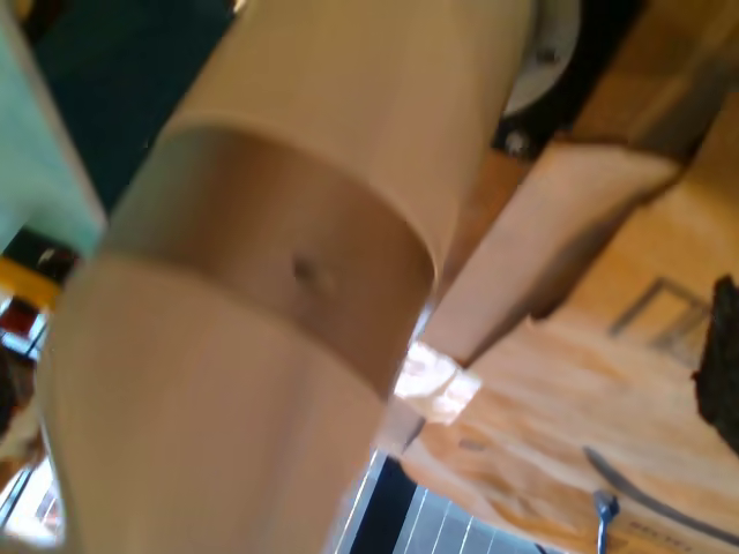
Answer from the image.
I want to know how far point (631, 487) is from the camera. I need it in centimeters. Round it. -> The depth is 48 centimeters.
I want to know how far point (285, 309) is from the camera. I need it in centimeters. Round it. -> The depth is 16 centimeters.
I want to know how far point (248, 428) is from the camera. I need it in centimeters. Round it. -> The depth is 15 centimeters.
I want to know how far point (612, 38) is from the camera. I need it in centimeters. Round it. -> The depth is 25 centimeters.
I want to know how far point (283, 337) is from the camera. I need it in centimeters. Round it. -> The depth is 16 centimeters.
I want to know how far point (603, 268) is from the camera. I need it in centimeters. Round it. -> The depth is 27 centimeters.
